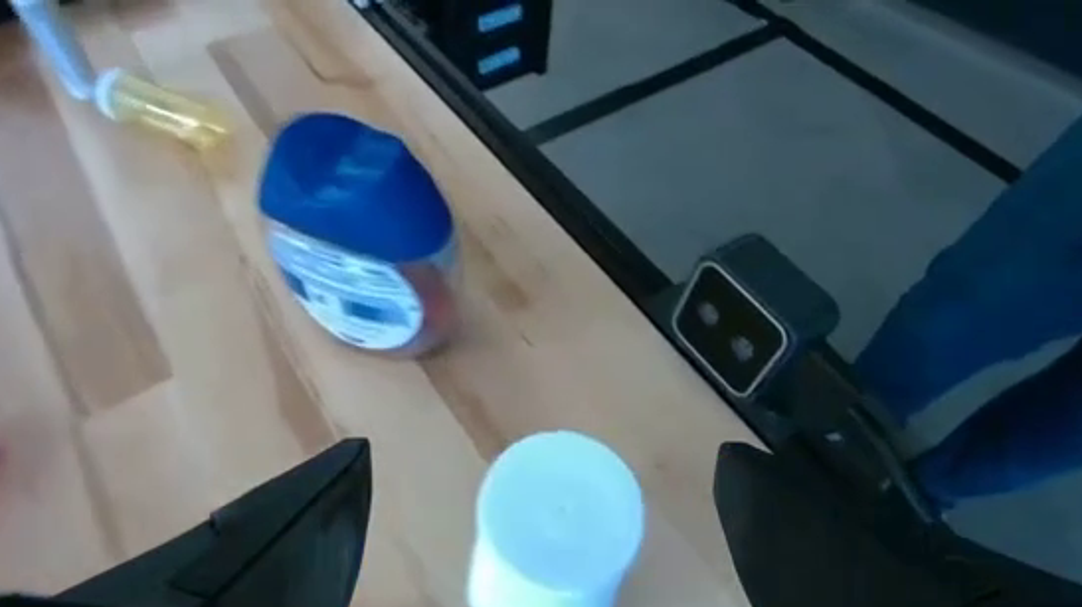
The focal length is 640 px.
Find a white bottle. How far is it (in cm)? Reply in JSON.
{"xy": [558, 501], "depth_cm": 15.1}
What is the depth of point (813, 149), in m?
1.582
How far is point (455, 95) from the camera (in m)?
0.364
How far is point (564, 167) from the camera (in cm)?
152.8
